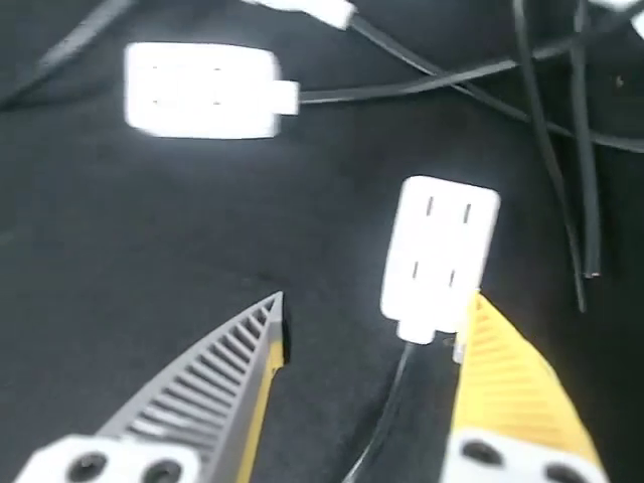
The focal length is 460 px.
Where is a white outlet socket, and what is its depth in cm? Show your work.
Position in the image: (440, 257)
Endpoints: (418, 343), (453, 182)
Size in the image = sqrt((453 - 418)^2 + (343 - 182)^2) = 165 px
True size: about 5.7 cm
Distance from the camera = focal length * true size / size in the image = 460 * 5.7 / 165 = 15.9 cm
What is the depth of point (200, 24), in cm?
17.8
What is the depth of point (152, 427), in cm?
8.1
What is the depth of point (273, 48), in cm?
17.4
